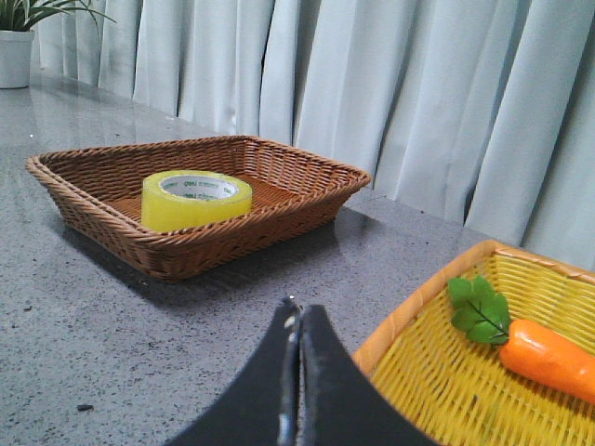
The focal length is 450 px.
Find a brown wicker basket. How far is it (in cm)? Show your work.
Position in the image: (77, 172)
Opposite edges: (65, 220), (351, 194)
Apparent size = √((351 − 65)² + (220 − 194)²) = 287 px
Real size ≈ 30.8 cm
Depth = focal length × real size / apparent size = 450 × 30.8 / 287 = 48.3 cm
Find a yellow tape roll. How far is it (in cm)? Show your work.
Position in the image: (180, 199)
Opposite edges: (141, 201), (251, 201)
Apparent size = 251 − 141 = 110 px
Real size ≈ 10.5 cm
Depth = focal length × real size / apparent size = 450 × 10.5 / 110 = 43.0 cm
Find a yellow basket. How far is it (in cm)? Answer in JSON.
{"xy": [447, 381], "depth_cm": 32.1}
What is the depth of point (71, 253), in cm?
43.2
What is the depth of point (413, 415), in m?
0.275
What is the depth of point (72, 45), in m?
1.294
